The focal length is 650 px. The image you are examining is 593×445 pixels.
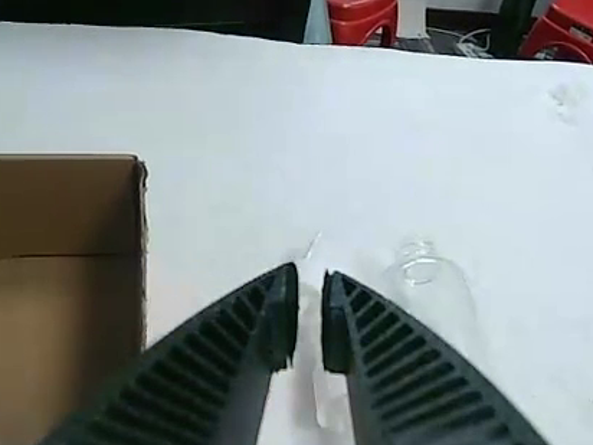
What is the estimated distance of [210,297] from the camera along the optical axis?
0.912 ft

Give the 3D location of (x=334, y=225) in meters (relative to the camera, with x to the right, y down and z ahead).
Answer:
(0.019, 0.001, 0.321)

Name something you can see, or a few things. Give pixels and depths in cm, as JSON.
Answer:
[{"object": "box", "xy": [7, 190], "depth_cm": 25.2}]

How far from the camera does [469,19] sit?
2220 millimetres

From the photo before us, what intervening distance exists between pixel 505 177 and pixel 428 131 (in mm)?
56

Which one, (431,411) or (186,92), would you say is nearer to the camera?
(431,411)

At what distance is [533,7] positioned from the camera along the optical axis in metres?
2.011

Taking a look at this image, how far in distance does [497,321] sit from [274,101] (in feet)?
0.629

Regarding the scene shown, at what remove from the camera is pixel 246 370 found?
10.9 centimetres

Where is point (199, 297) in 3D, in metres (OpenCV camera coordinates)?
(-0.040, 0.031, 0.277)

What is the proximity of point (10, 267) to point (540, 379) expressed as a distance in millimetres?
221

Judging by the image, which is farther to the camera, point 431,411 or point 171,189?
point 171,189

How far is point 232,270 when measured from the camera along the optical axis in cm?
29.1

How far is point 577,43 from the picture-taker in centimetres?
143.9

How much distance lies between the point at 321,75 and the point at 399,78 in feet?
0.183

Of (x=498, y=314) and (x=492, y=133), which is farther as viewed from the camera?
(x=492, y=133)

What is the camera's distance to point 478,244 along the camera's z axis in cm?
32.4

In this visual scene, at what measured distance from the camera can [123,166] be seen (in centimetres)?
25.2
